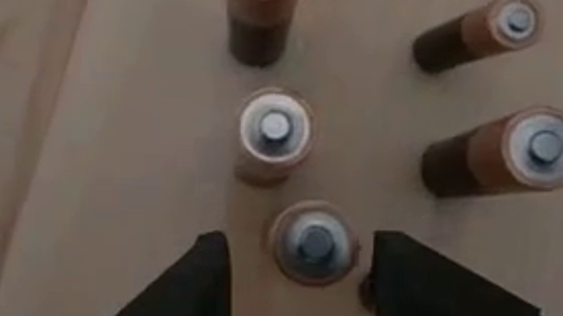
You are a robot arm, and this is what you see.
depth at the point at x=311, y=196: 16 cm
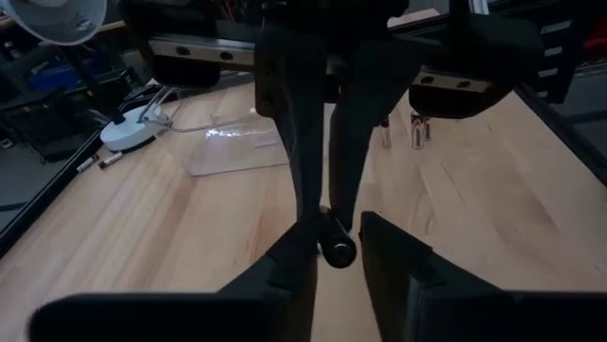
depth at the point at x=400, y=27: 63 cm
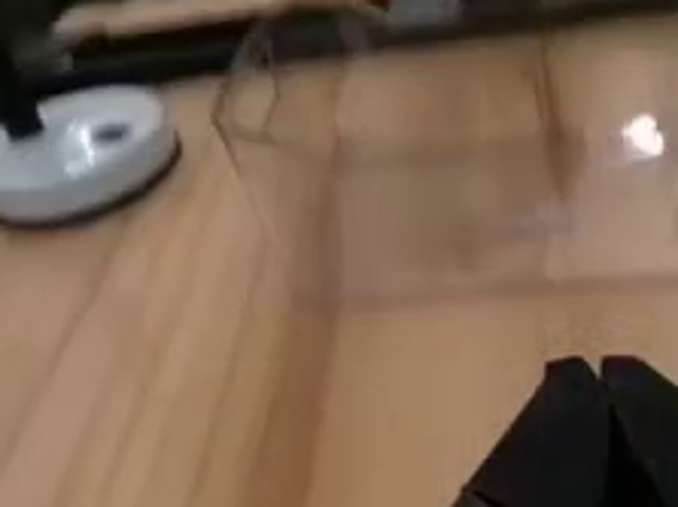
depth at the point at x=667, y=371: 41 cm
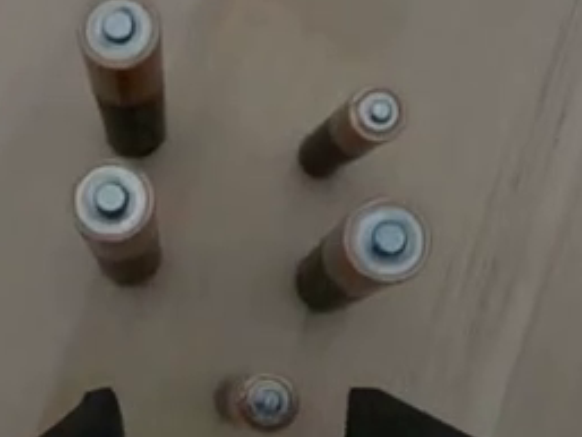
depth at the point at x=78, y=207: 11 cm
